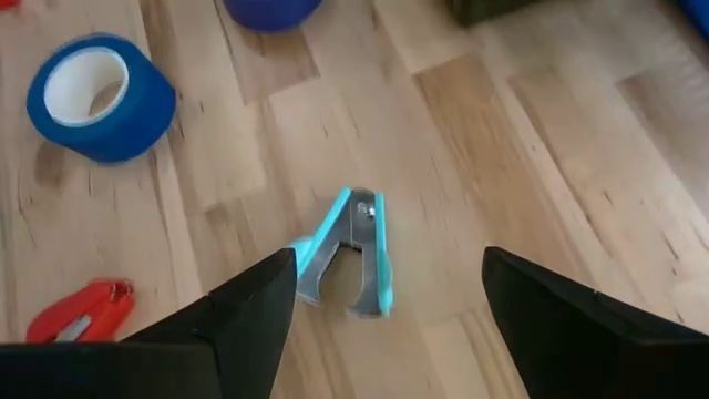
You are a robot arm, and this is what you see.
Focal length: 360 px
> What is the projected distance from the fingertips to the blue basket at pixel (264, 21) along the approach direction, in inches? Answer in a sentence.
In the pointing direction, the distance still to close between the jaws and the blue basket at pixel (264, 21) is 4.8 inches.
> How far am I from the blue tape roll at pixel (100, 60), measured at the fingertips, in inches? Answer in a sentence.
Right now, the blue tape roll at pixel (100, 60) is 7.4 inches from the gripper tips.
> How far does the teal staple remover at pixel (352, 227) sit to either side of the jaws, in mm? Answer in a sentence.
The left/right gap between the gripper fingers and the teal staple remover at pixel (352, 227) measures 14 millimeters to the left.
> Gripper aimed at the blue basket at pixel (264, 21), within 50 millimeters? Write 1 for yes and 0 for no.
0
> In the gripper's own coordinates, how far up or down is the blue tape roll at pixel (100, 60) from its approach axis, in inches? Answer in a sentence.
The up/down move of the end effector in its own frame that lines it up with the blue tape roll at pixel (100, 60) is 2.3 inches up.
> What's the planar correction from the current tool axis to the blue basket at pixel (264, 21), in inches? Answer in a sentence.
The alignment correction needed for the blue basket at pixel (264, 21) in the gripper's own frame is 2.5 inches to the left and 3.1 inches up.
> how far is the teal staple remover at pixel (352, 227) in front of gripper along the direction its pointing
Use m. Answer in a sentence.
Projected onto the approach axis, the distance from the fingertips to the teal staple remover at pixel (352, 227) comes to 0.044 meters.
